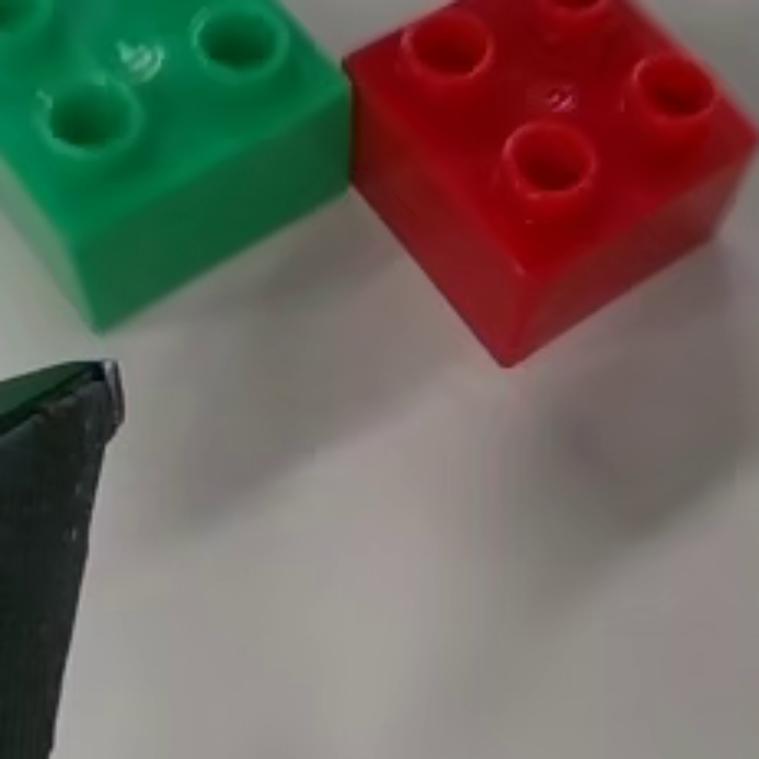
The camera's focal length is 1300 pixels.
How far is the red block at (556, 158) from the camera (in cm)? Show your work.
Physical size ≈ 3.6 cm
Edge pixels: (437, 11), (650, 274)
Size in pixels = √((650 - 437)² + (274 - 11)²) = 338 px
Depth = focal length × physical size / size in pixels = 1300 × 3.6 / 338 = 13.8 cm
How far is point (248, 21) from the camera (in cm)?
13.3
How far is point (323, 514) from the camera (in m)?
0.130
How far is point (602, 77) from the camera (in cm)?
13.7
